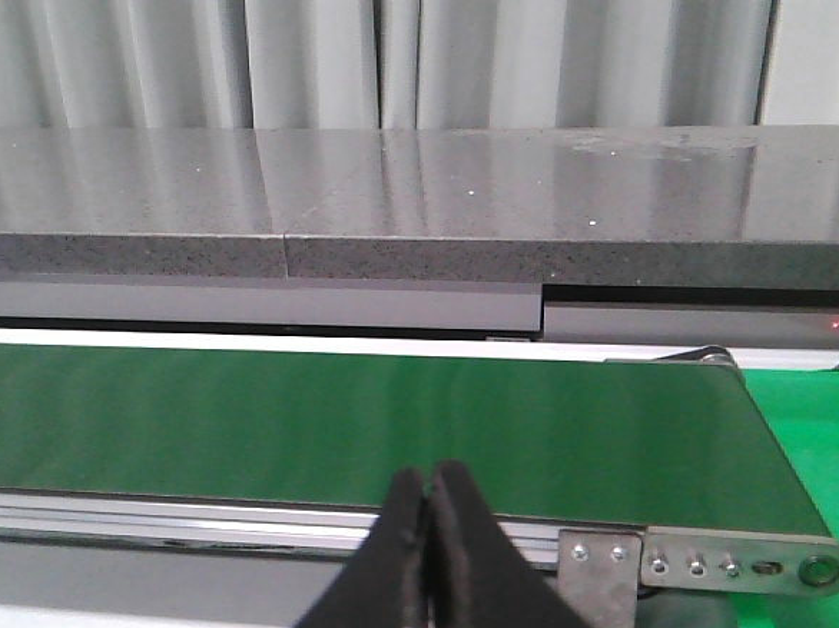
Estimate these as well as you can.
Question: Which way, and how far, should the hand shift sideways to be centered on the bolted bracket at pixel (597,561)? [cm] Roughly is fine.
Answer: 7 right

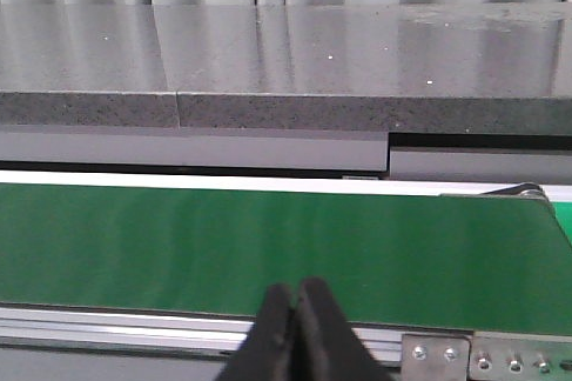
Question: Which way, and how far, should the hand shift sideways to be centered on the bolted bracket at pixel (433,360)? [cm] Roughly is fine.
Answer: 7 right

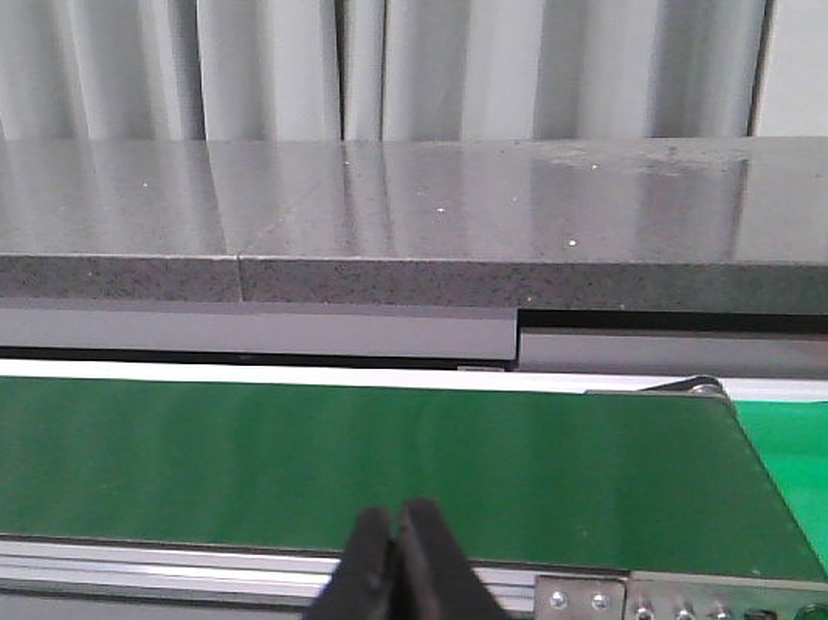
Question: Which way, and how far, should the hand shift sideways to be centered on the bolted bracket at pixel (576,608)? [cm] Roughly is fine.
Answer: 7 right

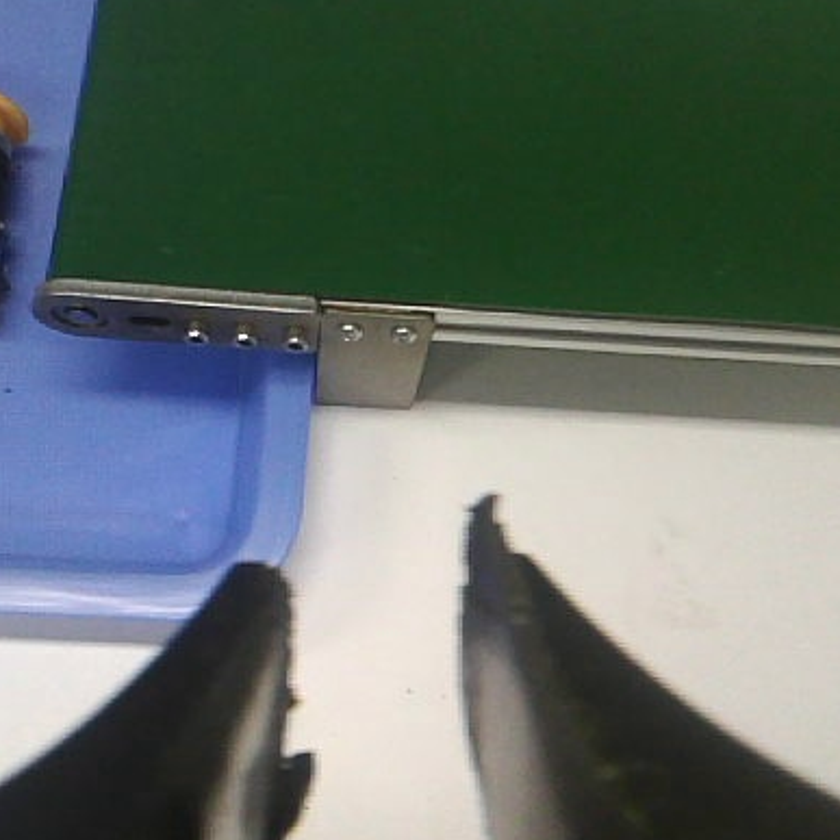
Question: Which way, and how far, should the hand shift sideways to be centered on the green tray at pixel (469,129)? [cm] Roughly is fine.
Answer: 3 right

